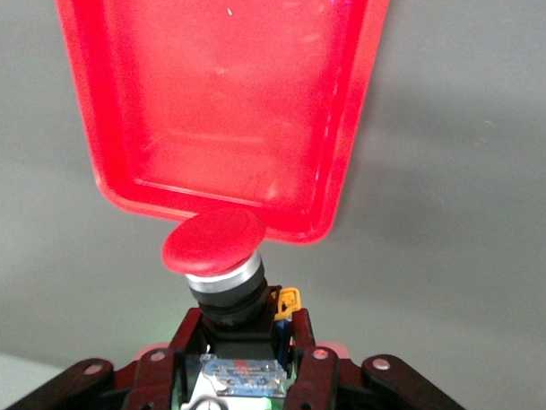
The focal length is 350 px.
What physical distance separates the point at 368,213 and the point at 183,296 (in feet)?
0.98

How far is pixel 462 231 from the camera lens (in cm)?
37.1

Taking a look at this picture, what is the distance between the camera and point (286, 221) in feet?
1.27

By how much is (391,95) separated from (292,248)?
20.4cm

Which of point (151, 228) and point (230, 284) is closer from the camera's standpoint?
point (230, 284)

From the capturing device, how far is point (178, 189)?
0.41 m

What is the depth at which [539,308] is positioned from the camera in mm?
407

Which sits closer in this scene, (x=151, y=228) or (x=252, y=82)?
(x=252, y=82)

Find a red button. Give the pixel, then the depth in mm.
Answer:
[213, 242], 121 mm

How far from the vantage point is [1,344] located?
687mm

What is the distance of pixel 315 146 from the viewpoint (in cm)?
34.9

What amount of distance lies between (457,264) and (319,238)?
165 millimetres

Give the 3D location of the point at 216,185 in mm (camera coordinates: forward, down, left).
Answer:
(395, -22, 64)

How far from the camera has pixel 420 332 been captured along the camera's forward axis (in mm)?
462

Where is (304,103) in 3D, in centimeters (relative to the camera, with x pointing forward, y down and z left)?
(32.8, -9.5, -2.9)

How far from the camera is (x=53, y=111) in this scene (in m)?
0.38

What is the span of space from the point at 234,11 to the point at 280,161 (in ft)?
0.47

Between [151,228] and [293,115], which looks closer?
[293,115]
